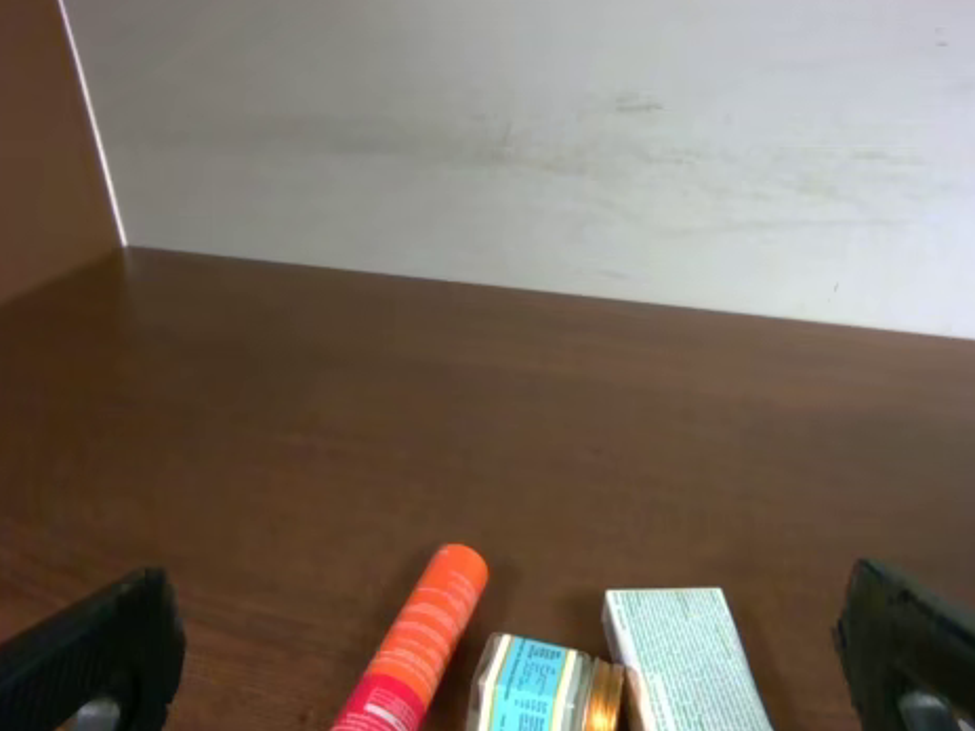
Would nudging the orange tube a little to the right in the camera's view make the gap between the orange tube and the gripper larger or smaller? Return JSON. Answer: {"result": "smaller"}
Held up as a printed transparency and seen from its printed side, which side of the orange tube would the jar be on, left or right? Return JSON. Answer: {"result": "right"}
